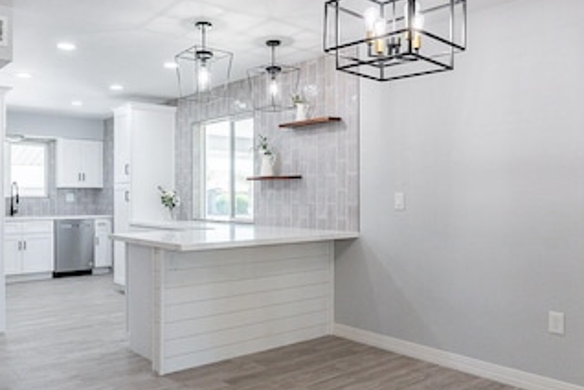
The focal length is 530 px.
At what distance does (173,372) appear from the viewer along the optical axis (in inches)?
147

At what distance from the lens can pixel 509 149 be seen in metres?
3.81

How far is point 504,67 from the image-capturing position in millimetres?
3842

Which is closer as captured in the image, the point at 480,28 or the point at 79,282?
the point at 480,28

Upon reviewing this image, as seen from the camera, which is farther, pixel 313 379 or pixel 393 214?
pixel 393 214

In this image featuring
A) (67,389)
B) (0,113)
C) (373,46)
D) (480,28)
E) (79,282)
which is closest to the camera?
(373,46)

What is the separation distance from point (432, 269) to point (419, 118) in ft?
3.84

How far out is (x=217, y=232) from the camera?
4.61 meters

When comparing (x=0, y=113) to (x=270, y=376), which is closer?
(x=270, y=376)

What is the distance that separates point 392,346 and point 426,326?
38cm

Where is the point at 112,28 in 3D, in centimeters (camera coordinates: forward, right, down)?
(404, -142, -131)

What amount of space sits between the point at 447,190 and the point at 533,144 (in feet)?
2.22

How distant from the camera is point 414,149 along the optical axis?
4344 mm

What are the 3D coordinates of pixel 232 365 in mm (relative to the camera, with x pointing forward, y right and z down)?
(3957, -461, 1269)

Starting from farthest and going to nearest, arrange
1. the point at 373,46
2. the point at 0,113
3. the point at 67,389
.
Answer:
the point at 0,113
the point at 67,389
the point at 373,46

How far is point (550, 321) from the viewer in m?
3.64

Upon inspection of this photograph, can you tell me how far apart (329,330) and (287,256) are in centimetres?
86

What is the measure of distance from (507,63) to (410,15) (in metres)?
1.90

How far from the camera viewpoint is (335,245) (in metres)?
4.94

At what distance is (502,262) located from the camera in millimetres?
3840

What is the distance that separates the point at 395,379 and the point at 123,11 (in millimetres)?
3207

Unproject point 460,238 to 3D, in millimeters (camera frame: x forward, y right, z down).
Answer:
(4049, 1202, 315)

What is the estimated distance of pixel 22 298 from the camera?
614 cm
